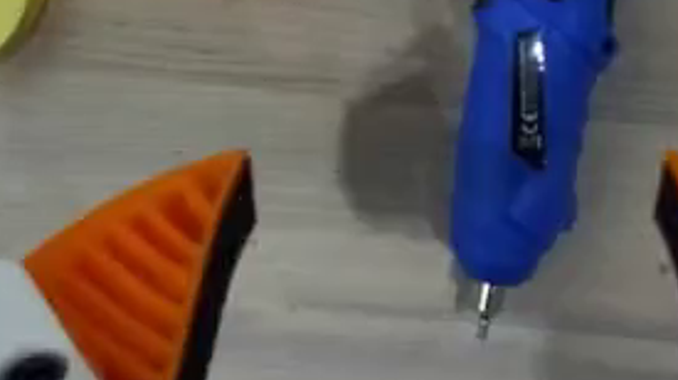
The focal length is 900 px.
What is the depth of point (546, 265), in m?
0.377
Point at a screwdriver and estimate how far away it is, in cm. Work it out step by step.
Pixel: (548, 8)
Edge pixels: (474, 25), (615, 45)
Size in the image = sqrt((615 - 474)^2 + (45 - 25)^2) = 142 px
Real size: about 5.4 cm
Distance from the camera = focal length * real size / size in the image = 900 * 5.4 / 142 = 34.2 cm
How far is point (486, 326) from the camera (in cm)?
37.0
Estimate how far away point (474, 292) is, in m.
0.380
